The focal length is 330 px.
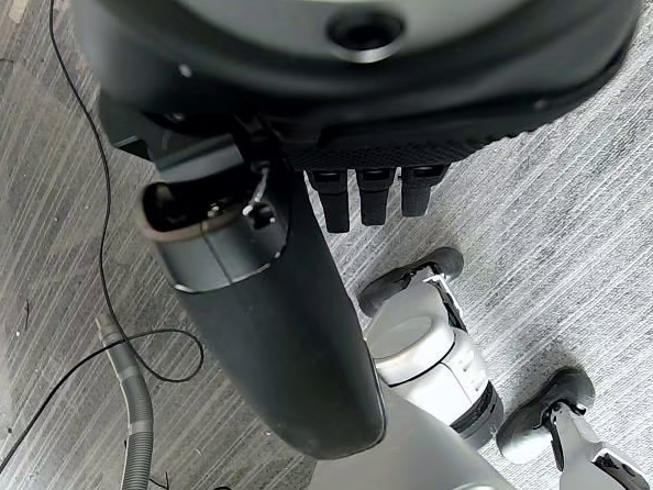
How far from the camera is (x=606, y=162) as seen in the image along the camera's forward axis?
50.8cm

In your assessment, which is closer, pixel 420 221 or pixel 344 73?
pixel 344 73

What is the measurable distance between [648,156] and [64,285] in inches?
46.34

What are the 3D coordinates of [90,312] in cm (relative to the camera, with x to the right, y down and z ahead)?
(-56.2, 16.2, 79.5)

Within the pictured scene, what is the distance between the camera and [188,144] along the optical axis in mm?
61

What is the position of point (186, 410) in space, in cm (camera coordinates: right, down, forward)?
(-32.3, 38.2, 75.9)

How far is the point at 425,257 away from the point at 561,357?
0.29 meters

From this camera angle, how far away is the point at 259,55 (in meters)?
0.05

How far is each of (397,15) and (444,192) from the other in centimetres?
55.8

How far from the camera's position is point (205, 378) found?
72.8 cm

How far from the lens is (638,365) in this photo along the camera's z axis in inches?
21.31

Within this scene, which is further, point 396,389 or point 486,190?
point 486,190

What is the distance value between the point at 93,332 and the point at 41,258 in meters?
0.22

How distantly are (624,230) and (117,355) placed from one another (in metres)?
1.01

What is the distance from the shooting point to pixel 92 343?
2.657ft

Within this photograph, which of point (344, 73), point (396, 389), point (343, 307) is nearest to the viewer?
point (344, 73)

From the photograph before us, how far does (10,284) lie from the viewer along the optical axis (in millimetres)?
871

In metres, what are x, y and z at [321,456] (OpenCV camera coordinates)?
(-0.001, 0.065, 0.100)

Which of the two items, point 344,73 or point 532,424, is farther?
point 532,424

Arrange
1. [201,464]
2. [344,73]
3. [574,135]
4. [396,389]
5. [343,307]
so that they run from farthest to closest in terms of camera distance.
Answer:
1. [201,464]
2. [574,135]
3. [396,389]
4. [343,307]
5. [344,73]

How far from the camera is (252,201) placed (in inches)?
2.51

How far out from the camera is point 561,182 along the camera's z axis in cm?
52.6

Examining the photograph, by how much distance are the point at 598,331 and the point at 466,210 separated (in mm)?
298
